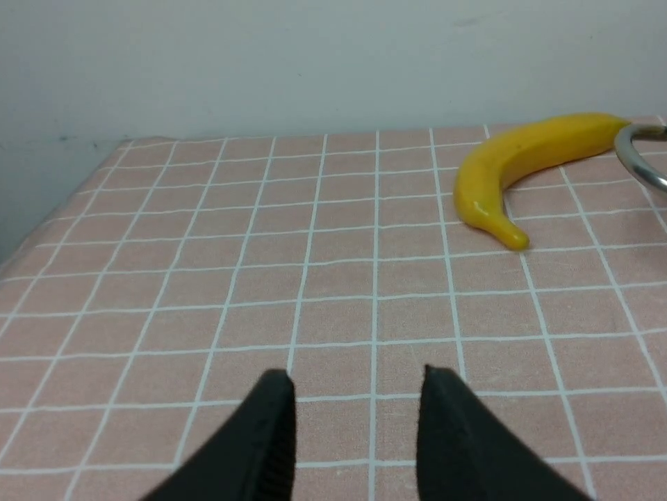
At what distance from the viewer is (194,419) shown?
0.937 ft

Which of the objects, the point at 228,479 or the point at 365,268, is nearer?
the point at 228,479

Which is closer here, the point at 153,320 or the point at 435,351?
the point at 435,351

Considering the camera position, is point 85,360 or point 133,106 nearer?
point 85,360

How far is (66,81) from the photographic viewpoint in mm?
525

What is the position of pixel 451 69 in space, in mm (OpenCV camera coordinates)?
(93, -142, 495)

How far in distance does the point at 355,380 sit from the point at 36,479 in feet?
0.468

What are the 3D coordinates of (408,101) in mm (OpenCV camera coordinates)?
(62, -122, 514)

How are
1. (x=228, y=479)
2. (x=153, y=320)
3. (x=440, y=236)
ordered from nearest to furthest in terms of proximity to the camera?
1. (x=228, y=479)
2. (x=153, y=320)
3. (x=440, y=236)

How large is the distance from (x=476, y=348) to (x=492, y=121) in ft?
0.892

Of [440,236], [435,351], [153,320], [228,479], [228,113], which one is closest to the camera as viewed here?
[228,479]

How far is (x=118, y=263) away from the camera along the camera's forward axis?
39.5 centimetres

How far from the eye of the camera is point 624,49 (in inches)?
18.78

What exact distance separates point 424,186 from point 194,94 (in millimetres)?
216

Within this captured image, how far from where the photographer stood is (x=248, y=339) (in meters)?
0.327

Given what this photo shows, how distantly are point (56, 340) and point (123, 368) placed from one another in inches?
1.93

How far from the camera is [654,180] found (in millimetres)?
290

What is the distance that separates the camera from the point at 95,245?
1.356 feet

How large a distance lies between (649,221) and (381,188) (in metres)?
0.173

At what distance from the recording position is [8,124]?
21.79 inches

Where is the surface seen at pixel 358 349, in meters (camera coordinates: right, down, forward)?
(0.012, 0.050, 0.313)

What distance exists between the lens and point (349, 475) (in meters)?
0.253

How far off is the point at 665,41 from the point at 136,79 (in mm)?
413
